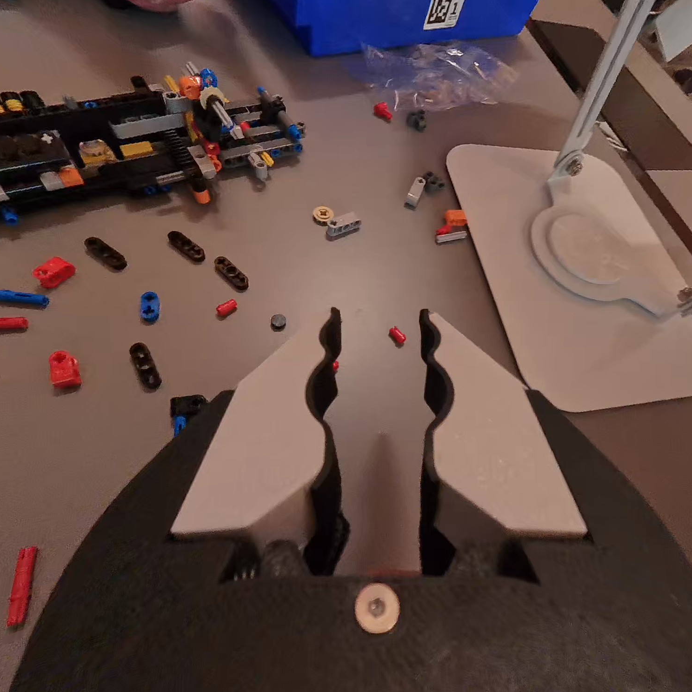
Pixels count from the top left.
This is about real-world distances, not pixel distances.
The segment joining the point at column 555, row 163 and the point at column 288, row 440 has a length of 30.7 centimeters.
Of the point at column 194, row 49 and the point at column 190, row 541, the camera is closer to the point at column 190, row 541.
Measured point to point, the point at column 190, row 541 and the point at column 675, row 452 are 26.0 centimeters apart.
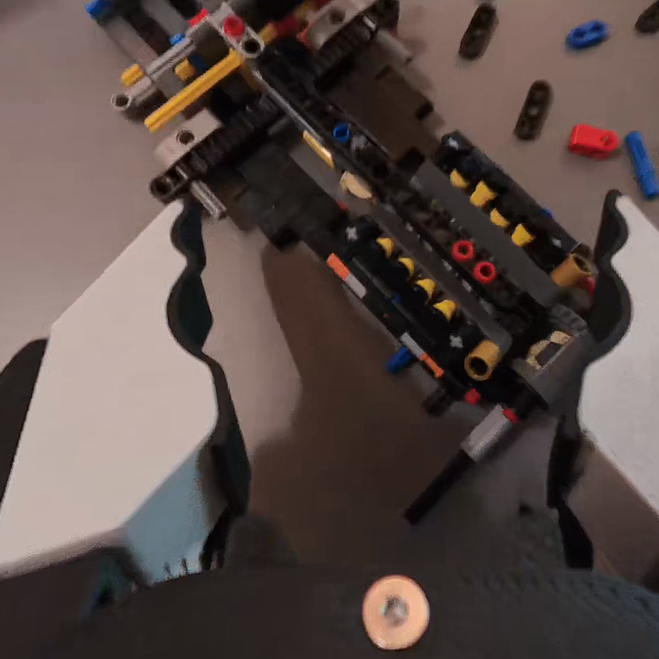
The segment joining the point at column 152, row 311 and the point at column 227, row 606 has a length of 5.3 centimeters.
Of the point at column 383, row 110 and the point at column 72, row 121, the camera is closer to the point at column 383, row 110.
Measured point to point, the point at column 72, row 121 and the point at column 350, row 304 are 11.9 centimeters apart.
